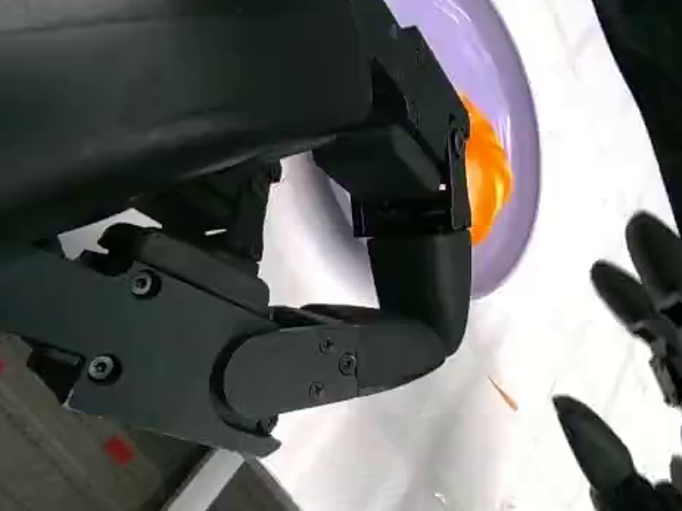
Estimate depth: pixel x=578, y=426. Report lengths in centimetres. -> Roughly 22.7 cm.
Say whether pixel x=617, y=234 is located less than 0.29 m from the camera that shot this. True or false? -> false
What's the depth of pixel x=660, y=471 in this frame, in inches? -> Around 22.2 in.
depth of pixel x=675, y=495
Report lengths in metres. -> 0.203 m, roughly.
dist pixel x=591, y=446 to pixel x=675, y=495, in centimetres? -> Best guess: 3.3 cm.
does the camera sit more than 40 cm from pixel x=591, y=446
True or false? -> false
